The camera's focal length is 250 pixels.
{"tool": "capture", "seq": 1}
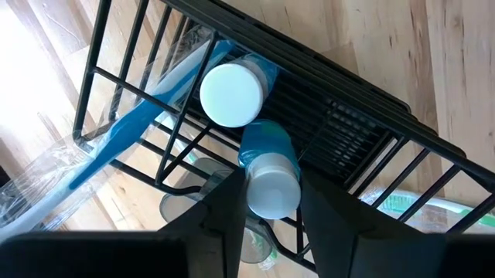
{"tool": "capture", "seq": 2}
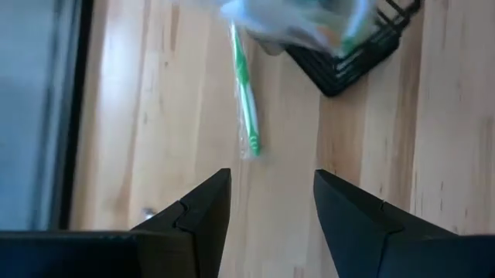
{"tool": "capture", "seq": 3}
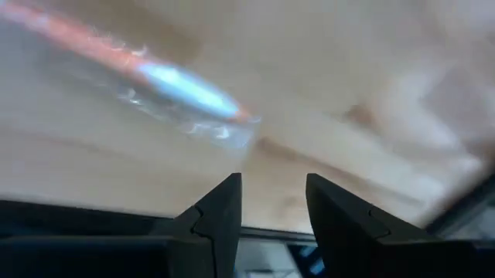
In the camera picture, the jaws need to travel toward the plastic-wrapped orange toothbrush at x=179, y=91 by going up.
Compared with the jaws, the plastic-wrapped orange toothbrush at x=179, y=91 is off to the left.
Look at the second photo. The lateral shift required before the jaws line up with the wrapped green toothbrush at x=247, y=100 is 13 millimeters left.
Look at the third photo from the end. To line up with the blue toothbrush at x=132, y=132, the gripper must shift left.
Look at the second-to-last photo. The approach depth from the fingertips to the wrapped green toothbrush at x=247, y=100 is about 178 millimeters.
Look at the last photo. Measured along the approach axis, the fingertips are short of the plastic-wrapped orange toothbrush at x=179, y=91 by 59 millimeters.
